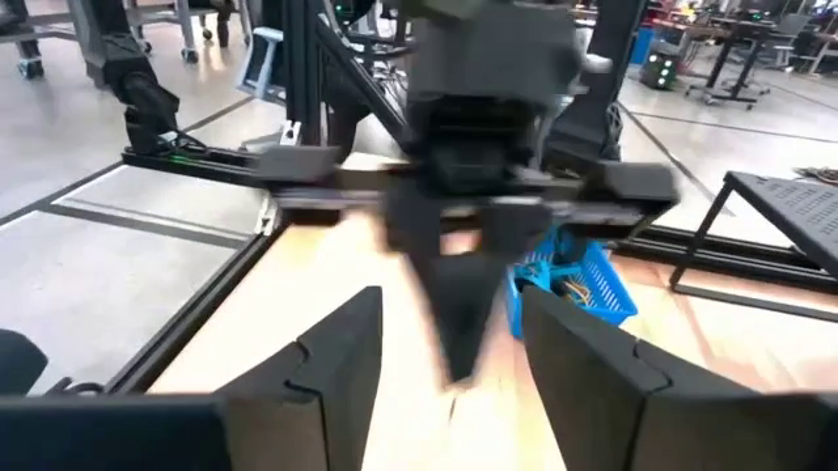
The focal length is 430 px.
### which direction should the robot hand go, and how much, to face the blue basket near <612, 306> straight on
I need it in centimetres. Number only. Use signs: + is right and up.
[17.7, -15.5]

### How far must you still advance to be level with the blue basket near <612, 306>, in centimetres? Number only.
26.4

